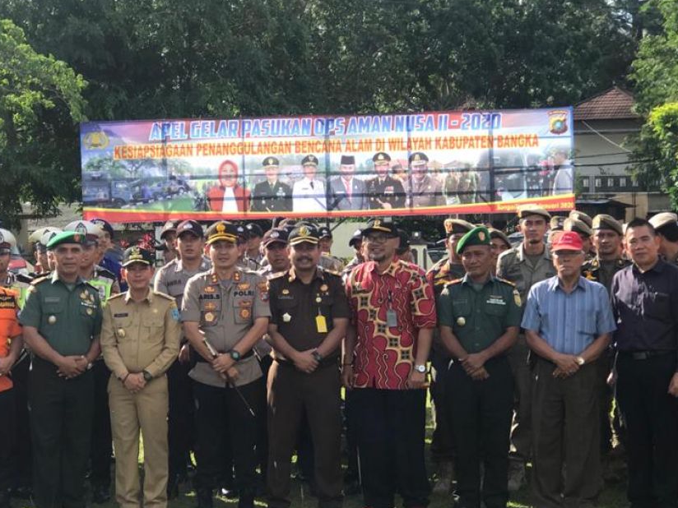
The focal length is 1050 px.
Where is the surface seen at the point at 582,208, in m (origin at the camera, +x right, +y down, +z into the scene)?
(5.91, -1.11, 25.79)

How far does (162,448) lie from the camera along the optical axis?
21.7 feet

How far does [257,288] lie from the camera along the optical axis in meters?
6.65

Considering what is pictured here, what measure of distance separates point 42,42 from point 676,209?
1694 cm

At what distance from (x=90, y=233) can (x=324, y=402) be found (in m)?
2.22

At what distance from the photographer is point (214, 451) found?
6.69m

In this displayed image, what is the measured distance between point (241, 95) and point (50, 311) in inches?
943

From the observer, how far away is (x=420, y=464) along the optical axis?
21.9 feet

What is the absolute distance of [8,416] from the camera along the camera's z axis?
660 centimetres

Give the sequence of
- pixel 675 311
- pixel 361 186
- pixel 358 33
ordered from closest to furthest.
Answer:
pixel 675 311
pixel 361 186
pixel 358 33

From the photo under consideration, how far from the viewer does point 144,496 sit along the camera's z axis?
6.63 m

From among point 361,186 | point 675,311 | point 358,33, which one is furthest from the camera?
point 358,33

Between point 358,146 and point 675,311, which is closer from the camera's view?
point 675,311

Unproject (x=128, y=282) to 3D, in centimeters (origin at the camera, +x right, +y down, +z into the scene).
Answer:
(-132, 18, 652)

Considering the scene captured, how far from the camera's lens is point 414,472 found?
665 centimetres

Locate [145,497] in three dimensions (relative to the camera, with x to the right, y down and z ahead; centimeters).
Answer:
(-123, 155, 662)

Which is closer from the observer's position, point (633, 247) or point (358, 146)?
point (633, 247)

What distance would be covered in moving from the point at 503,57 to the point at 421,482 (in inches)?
1359

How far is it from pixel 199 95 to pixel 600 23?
76.0 ft

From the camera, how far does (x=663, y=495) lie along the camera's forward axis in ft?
21.1

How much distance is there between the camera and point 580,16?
4099cm

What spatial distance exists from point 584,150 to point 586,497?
119 ft
